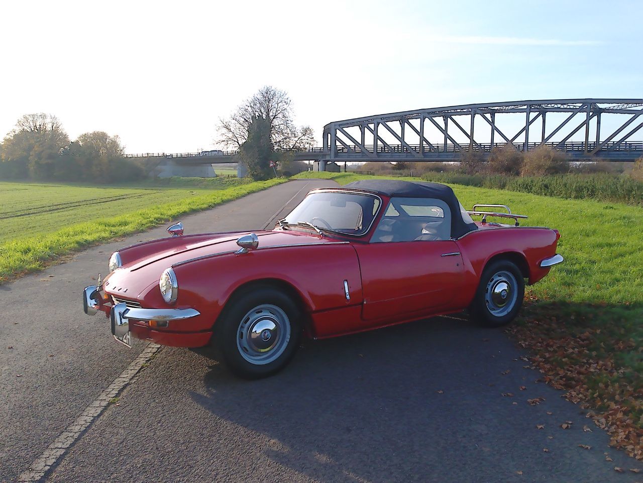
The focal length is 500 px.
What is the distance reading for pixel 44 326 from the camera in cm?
528

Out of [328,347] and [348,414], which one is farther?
[328,347]

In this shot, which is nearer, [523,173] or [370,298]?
[370,298]

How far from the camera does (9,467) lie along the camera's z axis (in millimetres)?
2762

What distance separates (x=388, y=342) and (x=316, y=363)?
2.94ft

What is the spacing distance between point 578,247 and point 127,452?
27.1ft

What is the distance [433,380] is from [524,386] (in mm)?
707

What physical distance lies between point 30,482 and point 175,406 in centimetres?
102

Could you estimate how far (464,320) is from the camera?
5.66m

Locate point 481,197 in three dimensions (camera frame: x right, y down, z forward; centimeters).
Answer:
(625, -172, 1947)

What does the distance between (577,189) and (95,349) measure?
785 inches

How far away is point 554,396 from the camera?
3.81 meters

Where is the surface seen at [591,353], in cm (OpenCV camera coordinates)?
(250, 104, 462)

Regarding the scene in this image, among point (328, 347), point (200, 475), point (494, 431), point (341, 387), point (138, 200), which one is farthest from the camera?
point (138, 200)

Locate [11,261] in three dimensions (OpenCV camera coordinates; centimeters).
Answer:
(-527, 35, 847)

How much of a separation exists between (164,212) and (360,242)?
14.2m

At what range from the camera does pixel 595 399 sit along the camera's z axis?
375 cm

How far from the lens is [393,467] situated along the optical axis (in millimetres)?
2820

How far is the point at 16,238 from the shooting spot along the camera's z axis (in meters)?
14.7

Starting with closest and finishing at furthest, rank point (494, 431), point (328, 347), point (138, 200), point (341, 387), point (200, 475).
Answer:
1. point (200, 475)
2. point (494, 431)
3. point (341, 387)
4. point (328, 347)
5. point (138, 200)

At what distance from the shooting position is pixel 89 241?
11148 mm

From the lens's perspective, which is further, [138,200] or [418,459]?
[138,200]

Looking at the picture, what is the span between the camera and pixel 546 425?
3344 mm
